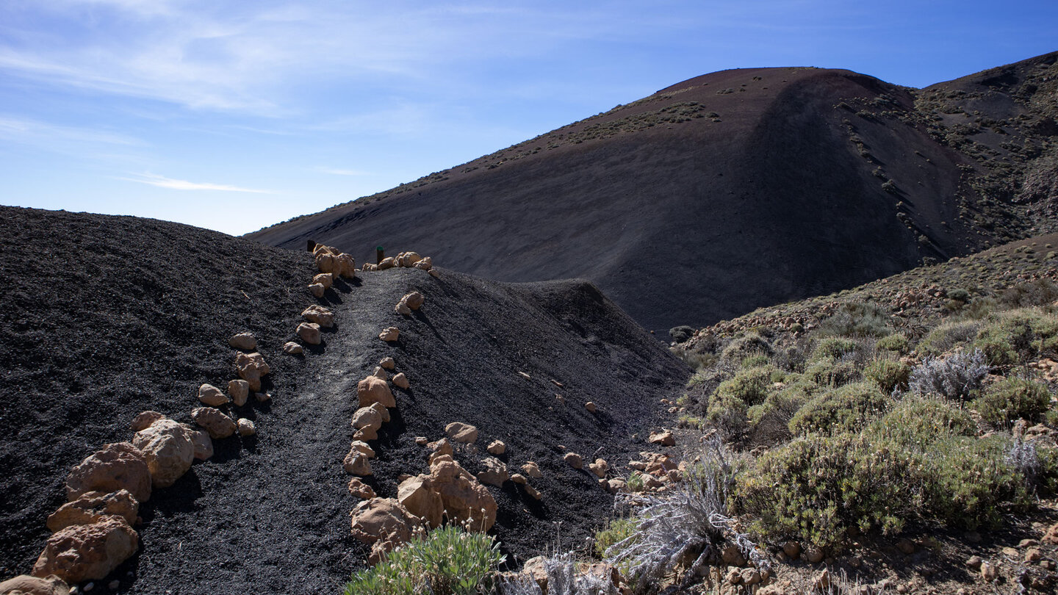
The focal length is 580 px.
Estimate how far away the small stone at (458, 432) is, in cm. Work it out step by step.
Opposite edges: (444, 428), (477, 436)
Real size ≈ 31.3 cm
Size in pixels = √((477 − 444)² + (436 − 428)²) = 34 px
Distance = focal length × real size ÷ size in pixels = 580 × 31.3 ÷ 34 = 533.9 cm
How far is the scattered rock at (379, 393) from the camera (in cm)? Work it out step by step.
Opposite edges: (358, 398), (394, 398)
Real size ≈ 31.9 cm
Size in pixels = 394 − 358 = 36 px
Distance = focal length × real size ÷ size in pixels = 580 × 31.9 ÷ 36 = 513.9 cm
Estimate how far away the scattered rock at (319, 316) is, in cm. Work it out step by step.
Opposite edges: (303, 310), (333, 324)
Real size ≈ 37.5 cm
Size in pixels = √((333 − 303)² + (324 − 310)²) = 33 px
Distance = focal length × real size ÷ size in pixels = 580 × 37.5 ÷ 33 = 659.1 cm
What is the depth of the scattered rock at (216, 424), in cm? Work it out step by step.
Opposite edges: (196, 407), (228, 436)
Real size ≈ 32.1 cm
Size in pixels = √((228 − 196)² + (436 − 407)²) = 43 px
Distance = focal length × real size ÷ size in pixels = 580 × 32.1 ÷ 43 = 433.0 cm
